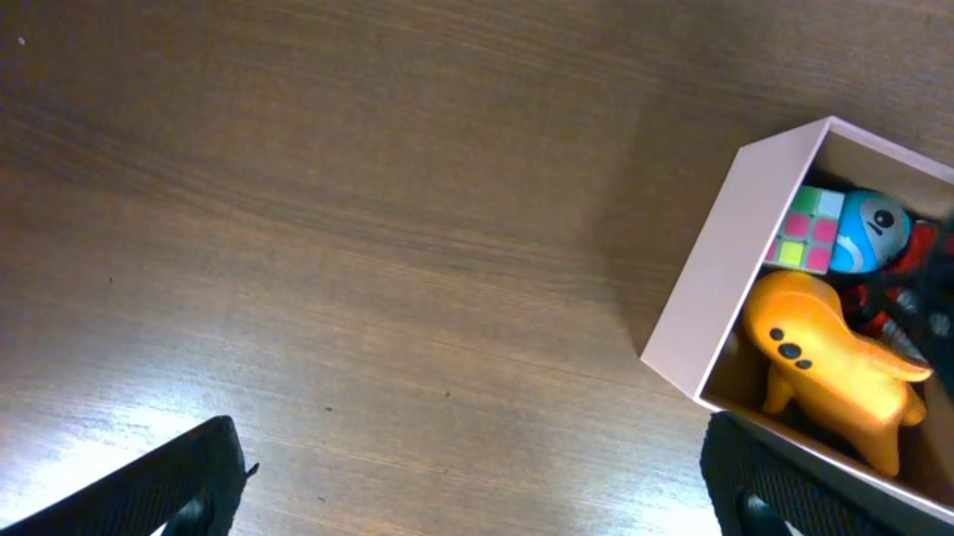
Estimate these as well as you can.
> Camera view: the pastel puzzle cube left or right of the gripper? Reply in plain English.
Right for the pastel puzzle cube.
> Operator check: the orange toy animal left or right of TCP? Reply in plain English.
I'm going with right.
> how far is the pastel puzzle cube in front of gripper along the direction its pointing
Use cm. Reply in plain English.
About 23.3 centimeters along the axis.
> What's the approach distance from the fingertips to the orange toy animal (cm)? Reply in plain English.
18.9 centimeters or so.
